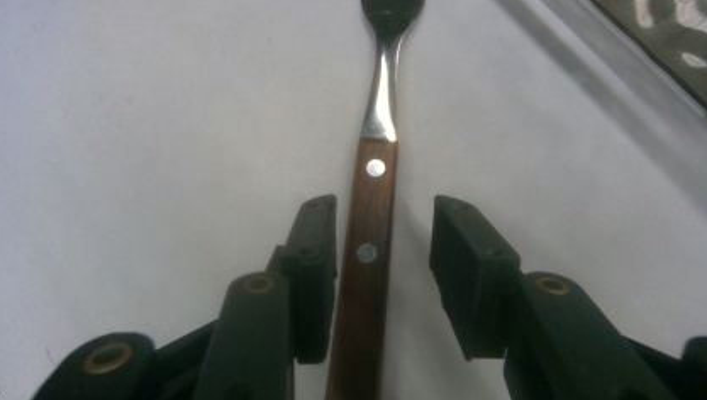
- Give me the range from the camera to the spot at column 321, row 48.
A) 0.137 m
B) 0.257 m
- A) 0.137 m
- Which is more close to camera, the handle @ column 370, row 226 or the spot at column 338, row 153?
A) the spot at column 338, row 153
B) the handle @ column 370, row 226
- B) the handle @ column 370, row 226
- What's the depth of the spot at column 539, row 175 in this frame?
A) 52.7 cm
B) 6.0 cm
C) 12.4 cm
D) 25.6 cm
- C) 12.4 cm
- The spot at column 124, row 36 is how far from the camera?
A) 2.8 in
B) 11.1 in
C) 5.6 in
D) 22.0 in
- C) 5.6 in
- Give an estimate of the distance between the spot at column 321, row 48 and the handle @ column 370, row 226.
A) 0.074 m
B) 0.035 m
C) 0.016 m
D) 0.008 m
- A) 0.074 m
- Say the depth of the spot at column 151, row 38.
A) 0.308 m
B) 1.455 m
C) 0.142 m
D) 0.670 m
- C) 0.142 m
